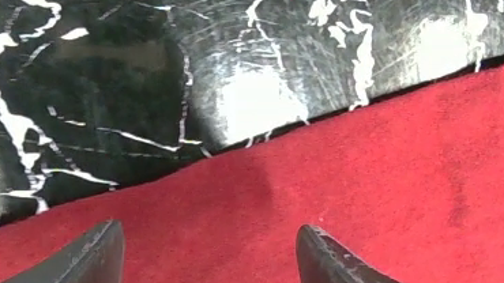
the maroon cloth seen at (491, 188) sideways correction: right: 99mm
